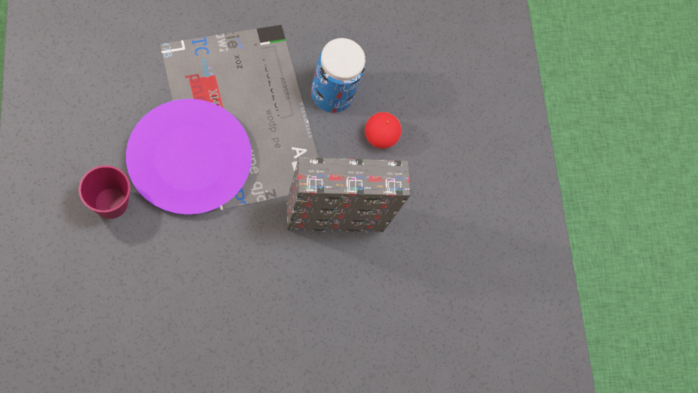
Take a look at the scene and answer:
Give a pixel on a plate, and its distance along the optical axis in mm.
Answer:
(188,156), 1320 mm

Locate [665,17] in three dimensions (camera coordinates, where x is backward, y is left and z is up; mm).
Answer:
(-2430, -1009, 570)

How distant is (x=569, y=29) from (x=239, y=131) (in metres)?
1.404

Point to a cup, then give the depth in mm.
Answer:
[105,191], 1280 mm

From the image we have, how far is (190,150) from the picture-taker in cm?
132.4

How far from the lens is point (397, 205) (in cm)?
118.9

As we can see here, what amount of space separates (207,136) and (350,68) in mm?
282

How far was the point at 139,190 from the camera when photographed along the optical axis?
1.274 metres

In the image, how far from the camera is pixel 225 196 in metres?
1.296

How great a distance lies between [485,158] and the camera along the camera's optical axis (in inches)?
55.68

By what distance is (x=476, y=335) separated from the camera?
130.7 centimetres

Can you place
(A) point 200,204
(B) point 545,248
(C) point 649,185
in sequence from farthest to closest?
(C) point 649,185 → (B) point 545,248 → (A) point 200,204

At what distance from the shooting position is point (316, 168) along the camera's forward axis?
3.717 feet

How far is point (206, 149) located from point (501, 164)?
53.9cm

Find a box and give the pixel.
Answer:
(347, 194)

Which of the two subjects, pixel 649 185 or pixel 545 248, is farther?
pixel 649 185

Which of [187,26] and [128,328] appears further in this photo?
[187,26]

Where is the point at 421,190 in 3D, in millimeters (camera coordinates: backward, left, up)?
(-1374, -131, 11)

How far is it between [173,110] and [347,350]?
0.511 meters

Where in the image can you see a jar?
(337, 75)

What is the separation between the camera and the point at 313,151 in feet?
4.474
